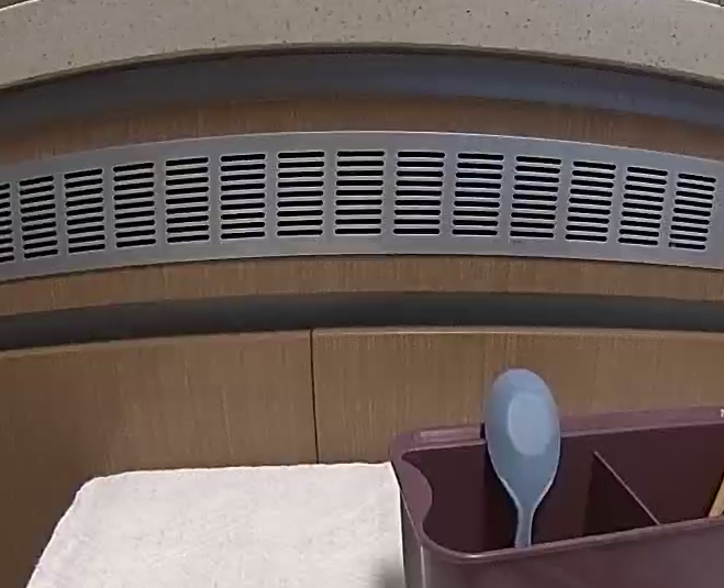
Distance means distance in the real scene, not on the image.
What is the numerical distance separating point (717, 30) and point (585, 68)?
9.1 cm

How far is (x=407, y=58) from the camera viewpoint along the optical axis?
1.346ft

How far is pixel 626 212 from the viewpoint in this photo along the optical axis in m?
0.430

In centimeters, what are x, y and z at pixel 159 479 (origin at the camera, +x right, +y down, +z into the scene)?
(-14.9, 12.2, 45.8)

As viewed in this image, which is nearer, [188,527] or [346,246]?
[188,527]

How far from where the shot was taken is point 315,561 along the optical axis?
0.364 metres

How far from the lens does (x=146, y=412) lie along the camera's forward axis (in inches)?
18.65

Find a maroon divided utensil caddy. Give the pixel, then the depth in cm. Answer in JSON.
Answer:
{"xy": [563, 586], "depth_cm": 21.4}

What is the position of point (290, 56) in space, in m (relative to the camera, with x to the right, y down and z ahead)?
(-0.052, -0.150, 0.412)

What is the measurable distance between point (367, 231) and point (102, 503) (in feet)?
0.824

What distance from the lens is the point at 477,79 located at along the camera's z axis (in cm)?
41.3

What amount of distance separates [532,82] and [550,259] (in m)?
0.120

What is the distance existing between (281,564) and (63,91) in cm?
33.7

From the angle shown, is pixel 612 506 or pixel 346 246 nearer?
pixel 612 506

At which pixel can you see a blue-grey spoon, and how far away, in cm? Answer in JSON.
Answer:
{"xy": [521, 431], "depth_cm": 27.2}

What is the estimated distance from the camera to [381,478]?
44.9 cm

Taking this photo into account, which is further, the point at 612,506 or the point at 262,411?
the point at 262,411

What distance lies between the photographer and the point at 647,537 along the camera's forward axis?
0.213 meters

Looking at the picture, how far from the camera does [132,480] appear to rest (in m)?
0.456
